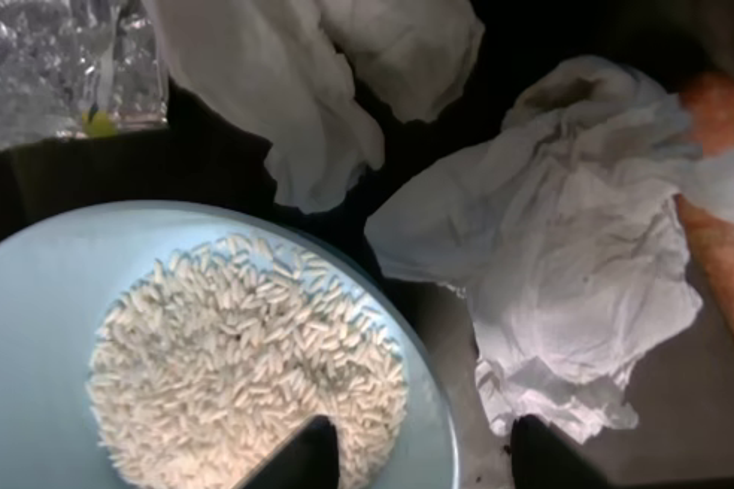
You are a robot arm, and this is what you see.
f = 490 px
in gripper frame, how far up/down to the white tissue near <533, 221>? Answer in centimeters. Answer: 3.5 centimeters up
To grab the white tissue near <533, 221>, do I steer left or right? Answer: Right
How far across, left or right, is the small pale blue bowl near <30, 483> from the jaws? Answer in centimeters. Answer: 10.1 centimeters left
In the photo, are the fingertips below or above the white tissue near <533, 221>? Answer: Below
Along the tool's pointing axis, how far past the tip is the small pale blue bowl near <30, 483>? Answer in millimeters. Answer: 17 millimeters
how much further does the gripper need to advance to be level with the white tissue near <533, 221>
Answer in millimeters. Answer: 28 millimeters
